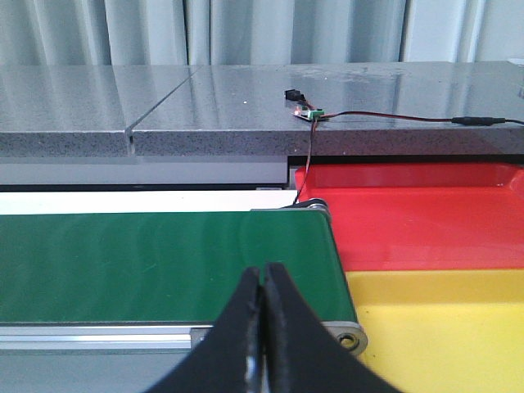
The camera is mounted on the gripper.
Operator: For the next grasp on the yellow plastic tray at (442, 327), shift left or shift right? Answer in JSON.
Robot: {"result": "right"}
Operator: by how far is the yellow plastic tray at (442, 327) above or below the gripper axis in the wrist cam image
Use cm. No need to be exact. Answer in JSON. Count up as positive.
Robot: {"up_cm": -16}
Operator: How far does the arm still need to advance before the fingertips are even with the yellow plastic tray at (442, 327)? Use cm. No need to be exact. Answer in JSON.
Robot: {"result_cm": 19}
